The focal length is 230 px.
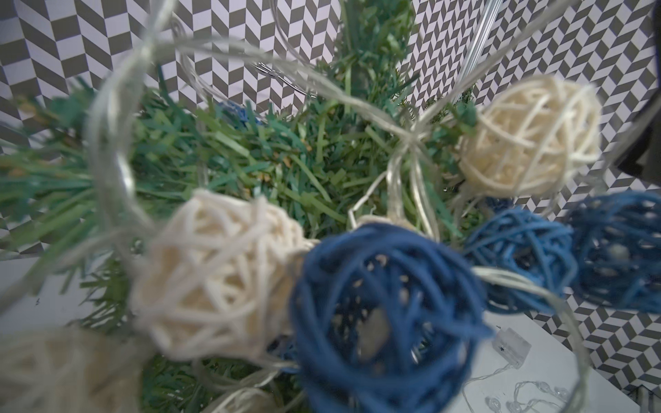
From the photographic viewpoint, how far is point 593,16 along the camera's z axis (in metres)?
0.504

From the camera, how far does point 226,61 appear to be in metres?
0.402

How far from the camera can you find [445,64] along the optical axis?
2.174 ft

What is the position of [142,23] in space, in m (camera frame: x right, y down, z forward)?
(-0.278, -0.249, 0.329)

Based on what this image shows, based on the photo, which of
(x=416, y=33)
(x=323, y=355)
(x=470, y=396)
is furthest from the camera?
(x=416, y=33)

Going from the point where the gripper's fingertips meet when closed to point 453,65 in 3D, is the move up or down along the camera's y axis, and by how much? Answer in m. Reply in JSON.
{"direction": "up", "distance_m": 0.449}

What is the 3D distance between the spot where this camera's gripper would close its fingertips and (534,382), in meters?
0.553

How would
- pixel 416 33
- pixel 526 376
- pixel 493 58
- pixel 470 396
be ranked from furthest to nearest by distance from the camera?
pixel 493 58 > pixel 416 33 > pixel 526 376 > pixel 470 396

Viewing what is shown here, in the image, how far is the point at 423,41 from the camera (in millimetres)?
586

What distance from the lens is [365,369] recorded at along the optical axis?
6.5 cm

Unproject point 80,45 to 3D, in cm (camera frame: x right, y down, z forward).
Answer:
(-34.3, -20.4, 30.8)

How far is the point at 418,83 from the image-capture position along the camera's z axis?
0.645 meters

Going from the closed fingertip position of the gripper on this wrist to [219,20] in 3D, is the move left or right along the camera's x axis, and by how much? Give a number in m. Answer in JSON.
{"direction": "left", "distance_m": 0.189}

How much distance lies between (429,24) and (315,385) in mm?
730

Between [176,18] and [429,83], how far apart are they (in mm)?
605

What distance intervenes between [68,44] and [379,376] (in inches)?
19.63

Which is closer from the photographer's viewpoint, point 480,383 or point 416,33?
point 480,383

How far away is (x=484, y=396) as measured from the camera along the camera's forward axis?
37.7 centimetres

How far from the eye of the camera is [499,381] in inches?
16.09

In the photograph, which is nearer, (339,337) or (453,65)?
(339,337)

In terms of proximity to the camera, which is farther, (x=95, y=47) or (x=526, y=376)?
(x=526, y=376)

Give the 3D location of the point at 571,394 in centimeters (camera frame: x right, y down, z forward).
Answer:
(43.6, 32.2, 42.6)

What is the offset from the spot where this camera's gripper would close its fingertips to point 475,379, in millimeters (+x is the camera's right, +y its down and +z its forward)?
(238, 223, 300)

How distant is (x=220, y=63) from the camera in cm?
40.0

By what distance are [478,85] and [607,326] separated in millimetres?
655

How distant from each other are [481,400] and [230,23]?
705 millimetres

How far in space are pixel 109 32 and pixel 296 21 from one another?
0.913 feet
